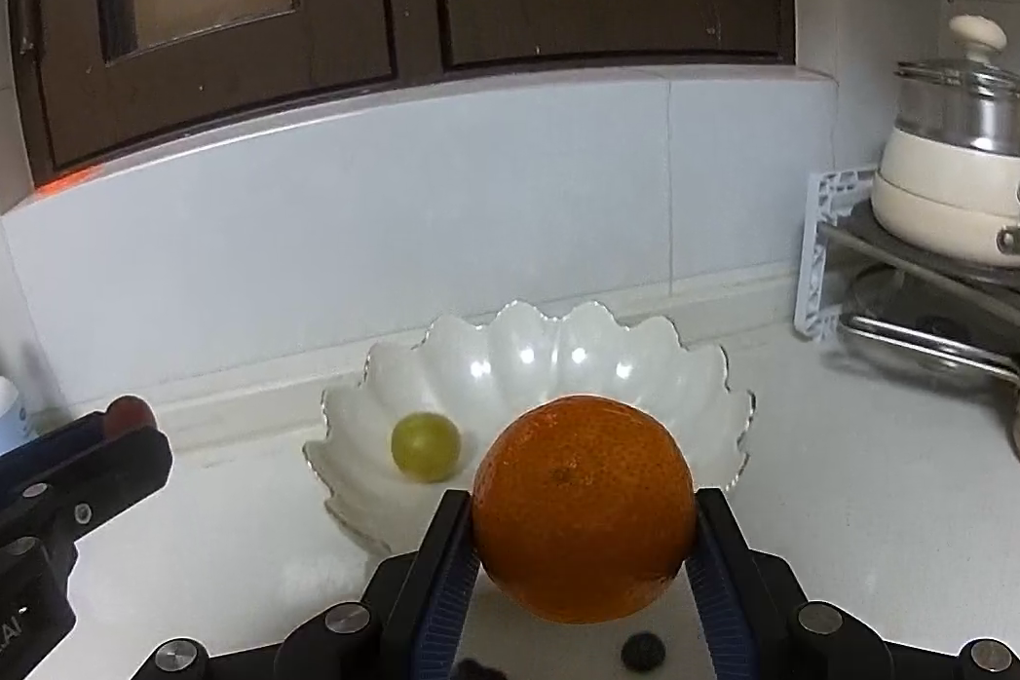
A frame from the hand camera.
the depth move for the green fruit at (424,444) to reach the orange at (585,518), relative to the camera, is closer
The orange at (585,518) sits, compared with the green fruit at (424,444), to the right in the photo.
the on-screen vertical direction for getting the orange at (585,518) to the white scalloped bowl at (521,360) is up
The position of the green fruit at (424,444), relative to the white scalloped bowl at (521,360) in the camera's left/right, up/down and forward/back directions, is 5.5 centimetres left, 5.3 centimetres down and 10.3 centimetres back.
